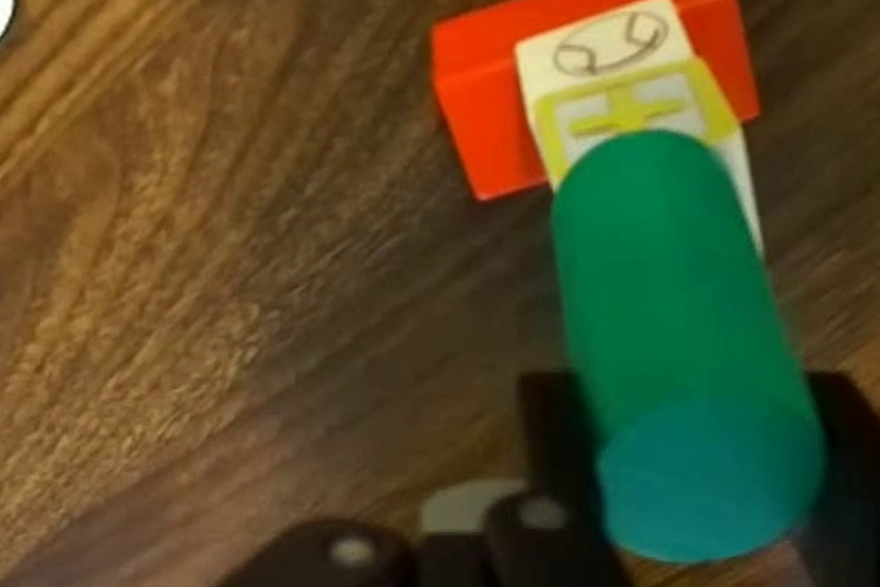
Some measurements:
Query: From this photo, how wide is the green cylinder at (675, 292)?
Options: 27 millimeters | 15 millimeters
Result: 27 millimeters
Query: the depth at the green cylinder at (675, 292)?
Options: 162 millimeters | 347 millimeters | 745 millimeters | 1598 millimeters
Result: 162 millimeters
